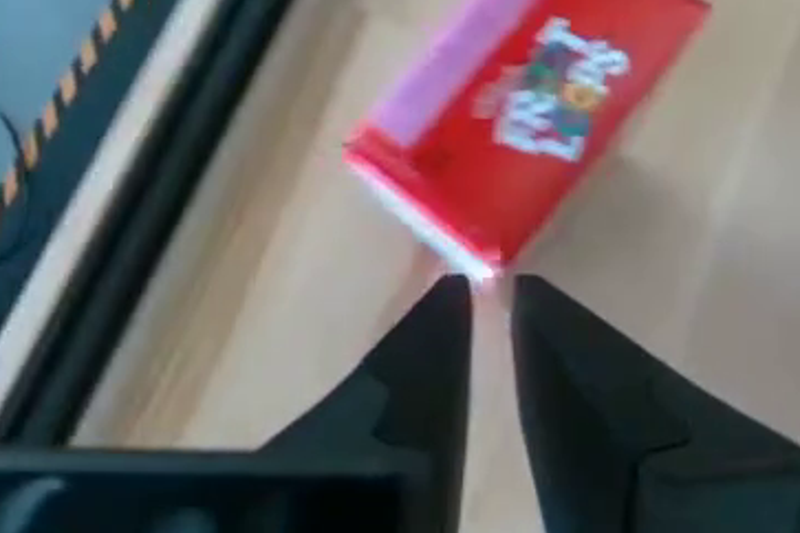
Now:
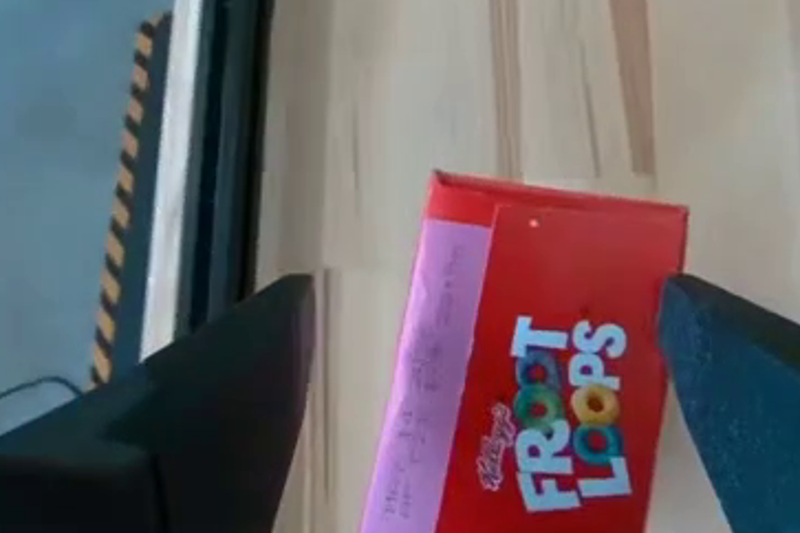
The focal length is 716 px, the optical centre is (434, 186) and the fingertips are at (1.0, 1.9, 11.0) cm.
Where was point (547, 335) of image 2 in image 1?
[571, 38]
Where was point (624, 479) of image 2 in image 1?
[577, 151]
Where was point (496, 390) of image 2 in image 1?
[514, 57]
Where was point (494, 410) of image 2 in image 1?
[506, 68]
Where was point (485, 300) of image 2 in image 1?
out of view
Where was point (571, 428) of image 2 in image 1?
[558, 103]
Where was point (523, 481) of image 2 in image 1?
[504, 122]
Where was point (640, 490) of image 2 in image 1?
[583, 163]
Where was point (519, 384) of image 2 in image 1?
[532, 60]
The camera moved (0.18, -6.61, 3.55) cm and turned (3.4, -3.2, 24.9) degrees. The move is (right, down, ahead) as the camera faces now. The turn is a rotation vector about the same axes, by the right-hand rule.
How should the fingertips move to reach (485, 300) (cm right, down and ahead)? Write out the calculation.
Same point in image 1: out of view, so can't triangulate
Estimated depth ≈ 11.5 cm
Right of the camera = (x - centre x) × depth / focal length = (485 - 434) × 11.5 / 716 = 0.8 cm
Down from the camera = (y - centre y) × depth / focal length = (300 - 186) × 11.5 / 716 = 1.8 cm
From the fingertips = (right, down, depth) - fingertips = (0.8, 1.8, 11.5) - (1.0, 1.9, 11.0) = (-0.2, -0.1, 0.5) cm
If I closed now, would that point be between the fingertips? maybe
